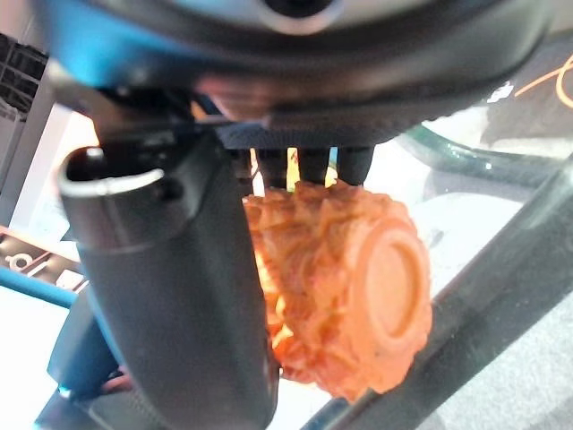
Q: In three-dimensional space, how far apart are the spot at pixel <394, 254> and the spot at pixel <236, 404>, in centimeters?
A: approx. 6.9 cm
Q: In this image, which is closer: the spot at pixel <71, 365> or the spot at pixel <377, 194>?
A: the spot at pixel <377, 194>
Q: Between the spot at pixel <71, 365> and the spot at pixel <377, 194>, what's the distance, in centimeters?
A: approx. 15.6 cm
